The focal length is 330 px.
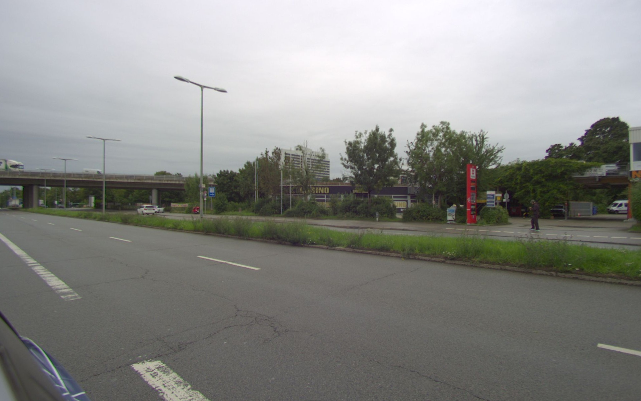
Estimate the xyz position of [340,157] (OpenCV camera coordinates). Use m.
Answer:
(2.51, -4.09, 33.72)

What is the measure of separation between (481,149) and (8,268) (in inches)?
1127

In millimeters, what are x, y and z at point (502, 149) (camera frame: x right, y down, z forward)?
(14952, -3853, 26561)

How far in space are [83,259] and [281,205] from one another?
32.2m

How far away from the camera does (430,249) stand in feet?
27.0

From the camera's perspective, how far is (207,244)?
37.3ft

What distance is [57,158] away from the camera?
51.6 meters

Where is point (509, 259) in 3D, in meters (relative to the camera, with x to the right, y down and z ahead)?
(3.99, 1.19, 6.85)

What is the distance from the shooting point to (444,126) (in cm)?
2804

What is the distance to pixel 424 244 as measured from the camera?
8567mm

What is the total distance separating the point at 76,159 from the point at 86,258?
182ft

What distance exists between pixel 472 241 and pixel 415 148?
73.0ft

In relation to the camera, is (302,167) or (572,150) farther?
(572,150)

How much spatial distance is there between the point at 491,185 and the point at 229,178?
4751 centimetres

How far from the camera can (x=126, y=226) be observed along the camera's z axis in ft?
69.5

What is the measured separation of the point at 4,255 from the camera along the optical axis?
9479mm

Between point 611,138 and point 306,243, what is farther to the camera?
point 611,138

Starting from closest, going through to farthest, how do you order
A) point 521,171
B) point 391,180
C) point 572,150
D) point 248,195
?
point 391,180
point 521,171
point 248,195
point 572,150

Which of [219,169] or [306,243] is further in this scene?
[219,169]

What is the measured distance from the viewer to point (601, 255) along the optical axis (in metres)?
6.13

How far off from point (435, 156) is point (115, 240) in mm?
21929

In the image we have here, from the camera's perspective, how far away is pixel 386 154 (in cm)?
3084

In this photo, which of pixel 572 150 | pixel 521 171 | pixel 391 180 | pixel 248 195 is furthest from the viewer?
pixel 572 150
